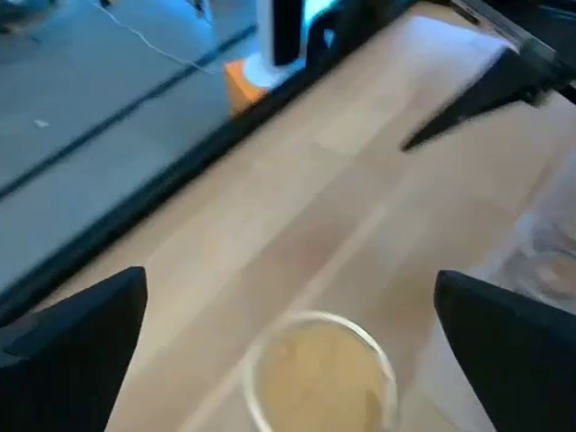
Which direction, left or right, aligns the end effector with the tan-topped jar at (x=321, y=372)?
right
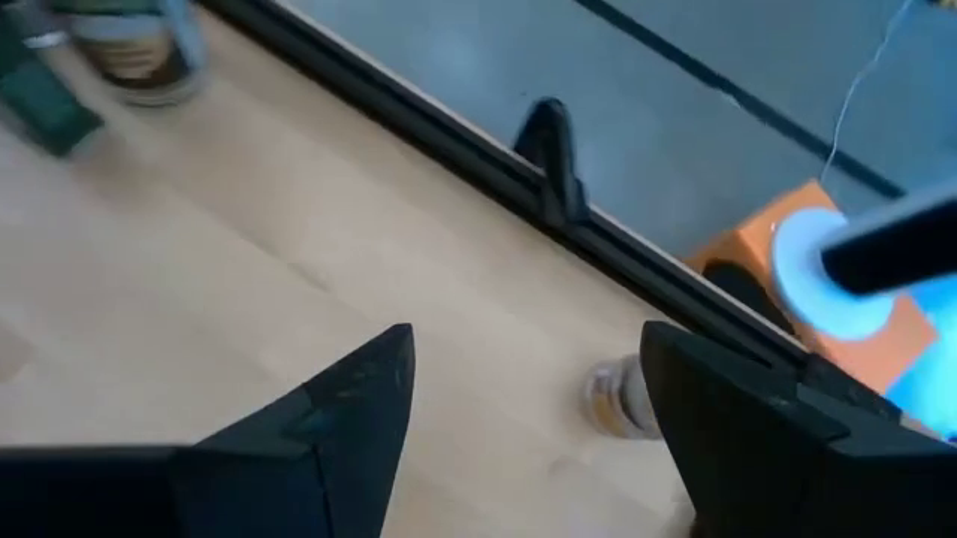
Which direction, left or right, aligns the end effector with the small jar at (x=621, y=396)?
right
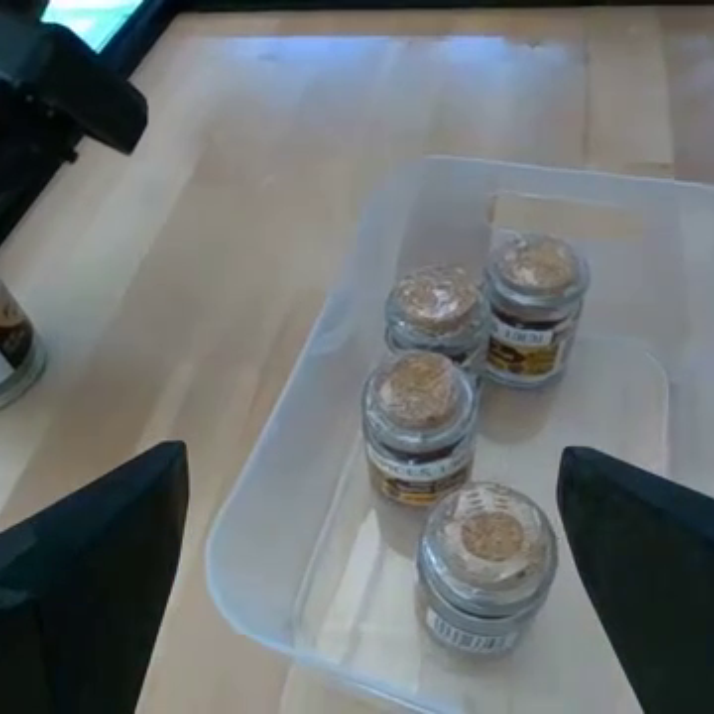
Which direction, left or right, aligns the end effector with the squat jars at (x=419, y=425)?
right
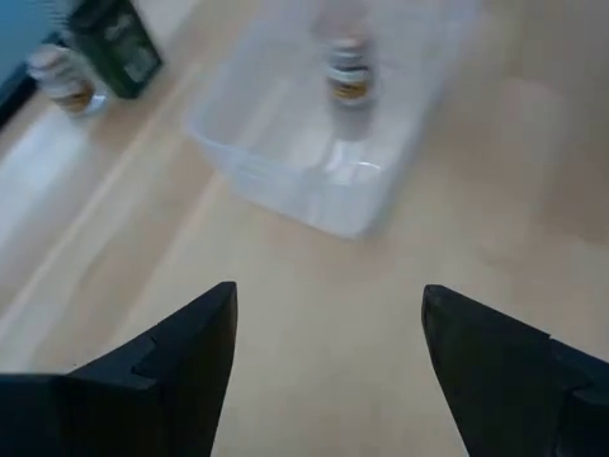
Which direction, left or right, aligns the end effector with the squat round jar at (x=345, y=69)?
right
